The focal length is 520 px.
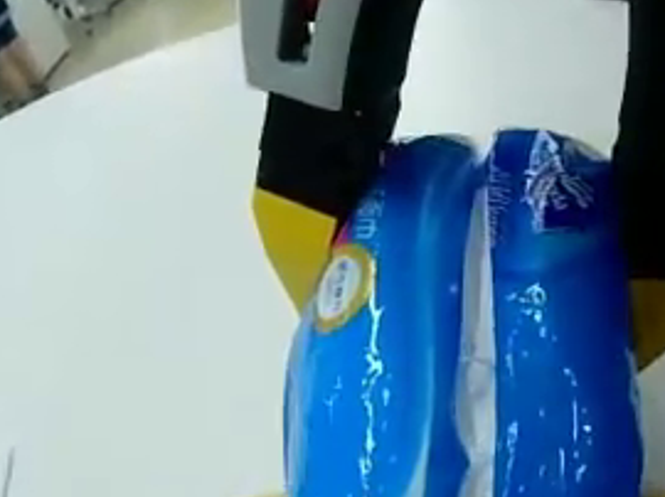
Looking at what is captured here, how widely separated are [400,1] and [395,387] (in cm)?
6.8

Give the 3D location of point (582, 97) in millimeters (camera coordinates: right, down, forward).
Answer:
(145, -93, 277)

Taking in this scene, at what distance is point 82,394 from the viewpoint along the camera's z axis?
259 mm

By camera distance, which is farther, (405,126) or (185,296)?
(405,126)

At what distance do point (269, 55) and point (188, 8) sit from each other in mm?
3384

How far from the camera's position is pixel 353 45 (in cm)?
8.6

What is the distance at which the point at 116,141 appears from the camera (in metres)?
0.426

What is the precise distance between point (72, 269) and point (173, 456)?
17.6 cm

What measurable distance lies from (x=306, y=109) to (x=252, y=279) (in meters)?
0.179

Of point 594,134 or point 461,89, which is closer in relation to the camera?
point 594,134

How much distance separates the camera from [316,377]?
0.329ft

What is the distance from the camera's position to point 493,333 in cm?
9.1

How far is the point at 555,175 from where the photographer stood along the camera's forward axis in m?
0.104

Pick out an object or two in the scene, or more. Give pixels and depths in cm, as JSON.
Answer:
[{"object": "white round table", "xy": [52, 338], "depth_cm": 29.7}, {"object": "soft blue tissue pack", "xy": [459, 436], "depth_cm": 8.2}]

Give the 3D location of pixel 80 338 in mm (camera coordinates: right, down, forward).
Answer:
(-155, 51, 287)

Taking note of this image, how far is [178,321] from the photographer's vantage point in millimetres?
266

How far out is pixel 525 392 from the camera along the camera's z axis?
0.271ft

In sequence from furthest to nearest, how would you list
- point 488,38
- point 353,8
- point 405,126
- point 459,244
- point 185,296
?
point 488,38 → point 405,126 → point 185,296 → point 459,244 → point 353,8
